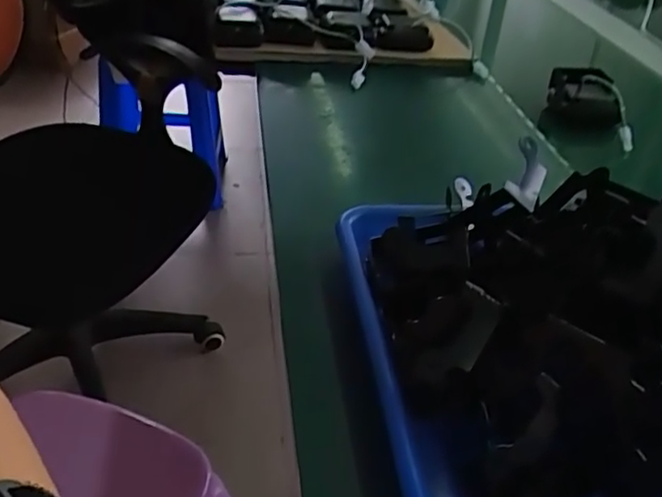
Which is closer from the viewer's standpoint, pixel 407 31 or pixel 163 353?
pixel 407 31

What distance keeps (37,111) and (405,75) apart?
81.24 inches

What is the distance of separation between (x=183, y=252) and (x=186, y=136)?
668 millimetres

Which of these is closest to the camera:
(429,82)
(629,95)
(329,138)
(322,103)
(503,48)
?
(329,138)

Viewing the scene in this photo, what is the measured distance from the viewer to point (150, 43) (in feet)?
4.011

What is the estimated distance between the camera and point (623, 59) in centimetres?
135.5

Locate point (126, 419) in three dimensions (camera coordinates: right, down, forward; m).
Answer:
(-0.231, 0.193, 0.707)

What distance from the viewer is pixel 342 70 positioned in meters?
0.757

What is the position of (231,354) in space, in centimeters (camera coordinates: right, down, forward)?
(-22.3, 23.5, 139.6)

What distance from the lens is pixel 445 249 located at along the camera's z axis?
0.389m

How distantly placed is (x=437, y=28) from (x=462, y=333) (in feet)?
1.858

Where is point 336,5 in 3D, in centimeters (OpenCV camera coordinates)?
(0.7, -32.9, 84.9)

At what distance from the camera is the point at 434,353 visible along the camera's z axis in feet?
1.054

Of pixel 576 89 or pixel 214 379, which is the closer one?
pixel 576 89

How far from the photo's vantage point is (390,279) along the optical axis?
0.398 metres

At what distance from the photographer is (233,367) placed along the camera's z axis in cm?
140.8

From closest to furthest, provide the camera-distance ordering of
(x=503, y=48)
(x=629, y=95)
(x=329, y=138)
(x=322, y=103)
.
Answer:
1. (x=329, y=138)
2. (x=322, y=103)
3. (x=629, y=95)
4. (x=503, y=48)

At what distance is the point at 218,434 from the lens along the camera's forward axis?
55.76 inches

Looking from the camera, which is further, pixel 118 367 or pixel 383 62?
pixel 118 367

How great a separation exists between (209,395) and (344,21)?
0.921 metres

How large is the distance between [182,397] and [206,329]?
0.540 ft

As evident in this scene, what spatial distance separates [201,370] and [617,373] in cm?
122.0

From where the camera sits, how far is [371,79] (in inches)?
29.11
